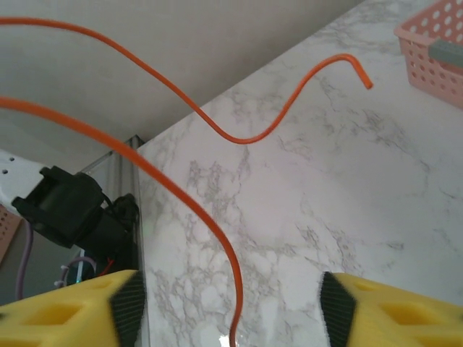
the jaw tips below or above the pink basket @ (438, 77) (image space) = below
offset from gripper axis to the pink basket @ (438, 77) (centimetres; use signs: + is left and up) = -22.9, +3.3
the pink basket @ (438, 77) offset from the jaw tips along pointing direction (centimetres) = 26.7
